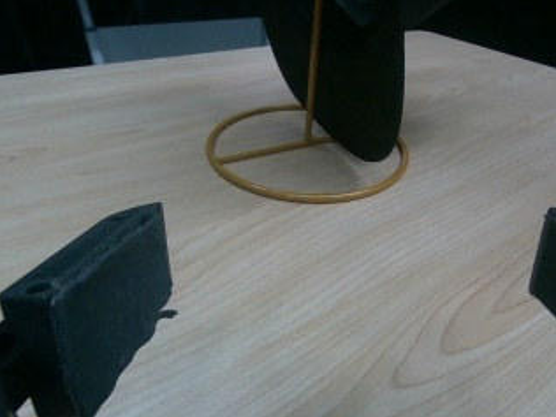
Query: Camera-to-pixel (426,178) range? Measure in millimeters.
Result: Pixel (426,178) sits 273 mm from the camera.
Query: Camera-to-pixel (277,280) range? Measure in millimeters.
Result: Pixel (277,280) sits 193 mm from the camera.
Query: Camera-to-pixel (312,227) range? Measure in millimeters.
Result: Pixel (312,227) sits 227 mm from the camera.
